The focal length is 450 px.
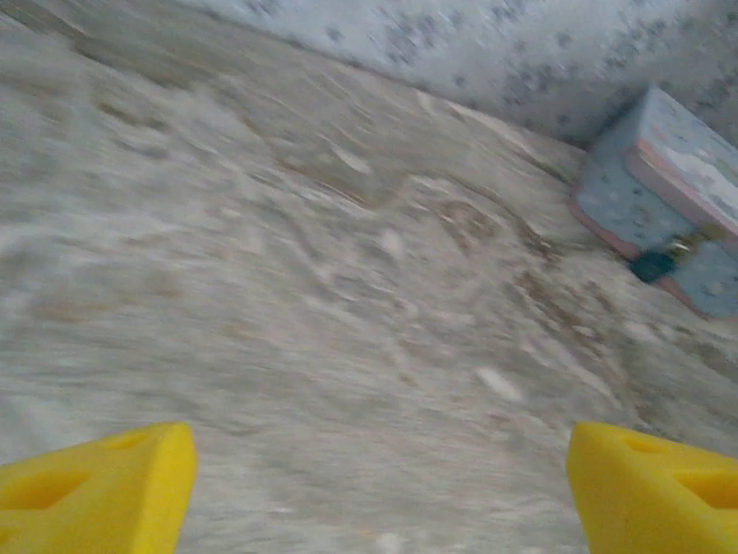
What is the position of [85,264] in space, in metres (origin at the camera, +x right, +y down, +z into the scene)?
(-0.137, -0.006, 0.218)

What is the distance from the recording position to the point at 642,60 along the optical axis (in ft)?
1.253

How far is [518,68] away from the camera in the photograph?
0.387 m

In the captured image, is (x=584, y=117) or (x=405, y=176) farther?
(x=584, y=117)

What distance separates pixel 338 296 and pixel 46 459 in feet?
0.642

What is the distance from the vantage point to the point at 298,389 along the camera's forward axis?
0.231 m

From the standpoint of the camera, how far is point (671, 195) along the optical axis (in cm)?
34.0

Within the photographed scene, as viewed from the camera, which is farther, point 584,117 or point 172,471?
point 584,117

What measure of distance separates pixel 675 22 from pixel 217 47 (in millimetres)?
354

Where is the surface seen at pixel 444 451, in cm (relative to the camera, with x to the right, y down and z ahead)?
(4.3, 9.5, 24.6)

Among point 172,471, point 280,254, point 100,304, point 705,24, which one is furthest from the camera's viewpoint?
point 705,24

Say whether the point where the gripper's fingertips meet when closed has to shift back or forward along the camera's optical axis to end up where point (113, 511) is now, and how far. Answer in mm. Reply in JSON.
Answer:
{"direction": "back", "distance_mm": 26}

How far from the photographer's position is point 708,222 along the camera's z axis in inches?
13.41

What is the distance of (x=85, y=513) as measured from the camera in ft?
0.202

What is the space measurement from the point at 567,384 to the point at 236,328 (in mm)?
218

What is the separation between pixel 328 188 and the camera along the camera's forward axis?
300 millimetres

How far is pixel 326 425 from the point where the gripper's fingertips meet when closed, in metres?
0.142

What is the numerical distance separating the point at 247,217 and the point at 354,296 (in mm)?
78

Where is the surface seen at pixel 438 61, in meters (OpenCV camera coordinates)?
(0.061, -0.182, 0.381)

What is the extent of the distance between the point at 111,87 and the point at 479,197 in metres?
0.262

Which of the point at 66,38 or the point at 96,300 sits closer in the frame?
the point at 96,300

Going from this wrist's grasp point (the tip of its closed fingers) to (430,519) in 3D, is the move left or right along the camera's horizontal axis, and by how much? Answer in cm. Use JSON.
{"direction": "right", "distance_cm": 3.0}

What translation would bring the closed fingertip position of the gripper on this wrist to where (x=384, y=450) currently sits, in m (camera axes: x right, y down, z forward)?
(0.007, 0.055, 0.140)

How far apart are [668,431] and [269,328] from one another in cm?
28.9

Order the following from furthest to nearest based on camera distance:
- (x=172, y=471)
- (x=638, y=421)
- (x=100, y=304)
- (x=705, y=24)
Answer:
(x=705, y=24) → (x=638, y=421) → (x=100, y=304) → (x=172, y=471)

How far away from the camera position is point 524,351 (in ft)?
0.987

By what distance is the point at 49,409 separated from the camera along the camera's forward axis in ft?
0.610
